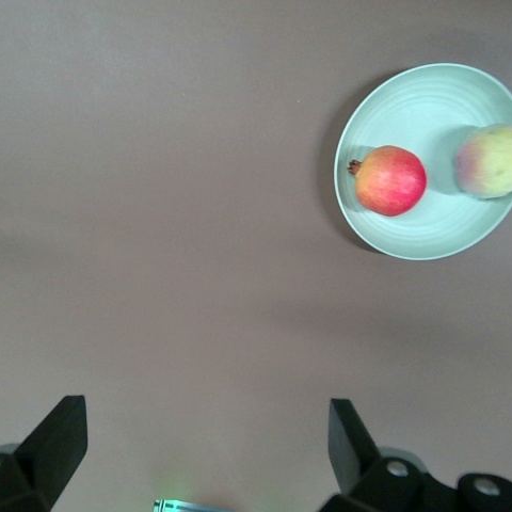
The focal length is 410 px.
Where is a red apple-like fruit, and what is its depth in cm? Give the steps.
Pixel: (390, 176)
Endpoints: (355, 192), (424, 169)
Span in the image = √((424 − 355)² + (192 − 169)²) = 73 px
Actual span ≈ 7.4 cm
Distance from the camera = focal length × actual span ÷ span in the image = 410 × 7.4 ÷ 73 = 41.6 cm
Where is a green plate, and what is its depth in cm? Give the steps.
Pixel: (426, 109)
Endpoints: (414, 260), (445, 63)
Span in the image = √((445 − 414)² + (260 − 63)²) = 199 px
Actual span ≈ 22.9 cm
Distance from the camera = focal length × actual span ÷ span in the image = 410 × 22.9 ÷ 199 = 47.2 cm
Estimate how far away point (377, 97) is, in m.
0.47
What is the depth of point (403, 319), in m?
0.57
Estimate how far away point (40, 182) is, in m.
0.51
